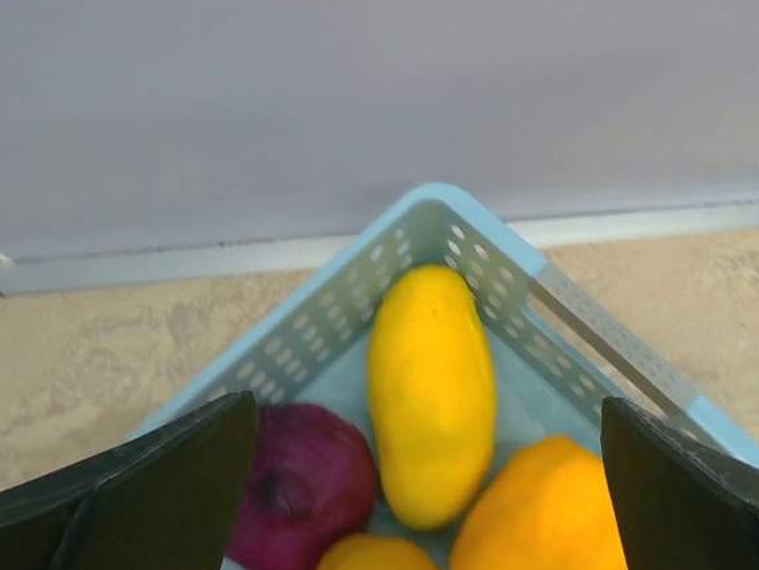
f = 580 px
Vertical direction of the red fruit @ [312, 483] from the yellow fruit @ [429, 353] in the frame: down
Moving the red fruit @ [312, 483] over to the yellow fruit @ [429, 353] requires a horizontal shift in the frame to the right.
